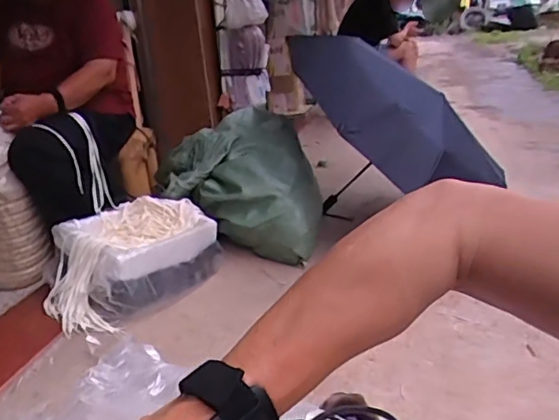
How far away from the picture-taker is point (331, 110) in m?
1.501

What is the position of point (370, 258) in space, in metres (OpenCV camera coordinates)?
(0.052, 0.028, 0.316)

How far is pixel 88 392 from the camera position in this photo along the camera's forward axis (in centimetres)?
102.2

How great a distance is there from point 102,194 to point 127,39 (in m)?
0.539

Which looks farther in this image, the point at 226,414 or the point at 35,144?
the point at 35,144

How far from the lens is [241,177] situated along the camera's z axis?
1577 mm

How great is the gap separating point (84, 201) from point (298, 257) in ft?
1.986

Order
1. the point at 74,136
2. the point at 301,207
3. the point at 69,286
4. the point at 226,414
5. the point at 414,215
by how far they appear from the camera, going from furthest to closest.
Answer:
the point at 301,207, the point at 74,136, the point at 69,286, the point at 414,215, the point at 226,414

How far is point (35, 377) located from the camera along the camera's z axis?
111.0 centimetres

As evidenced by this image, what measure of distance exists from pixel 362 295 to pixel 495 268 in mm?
74

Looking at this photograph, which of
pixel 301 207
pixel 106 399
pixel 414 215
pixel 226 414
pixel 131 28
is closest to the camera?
pixel 226 414

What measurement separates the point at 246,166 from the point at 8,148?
2.015 ft

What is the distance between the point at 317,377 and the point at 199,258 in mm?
1184

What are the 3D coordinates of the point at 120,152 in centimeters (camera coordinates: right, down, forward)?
(-44.9, -16.2, 156.8)

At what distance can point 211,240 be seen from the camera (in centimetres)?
150.3

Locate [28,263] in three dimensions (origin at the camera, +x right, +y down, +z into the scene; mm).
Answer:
(-649, 138, 1439)

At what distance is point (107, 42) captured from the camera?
1.670 m

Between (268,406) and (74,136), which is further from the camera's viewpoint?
(74,136)

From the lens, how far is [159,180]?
179.0 centimetres

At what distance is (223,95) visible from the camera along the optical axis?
6.722ft

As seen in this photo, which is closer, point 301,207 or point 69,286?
point 69,286

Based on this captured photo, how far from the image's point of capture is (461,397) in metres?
1.137

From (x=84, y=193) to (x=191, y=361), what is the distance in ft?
1.820
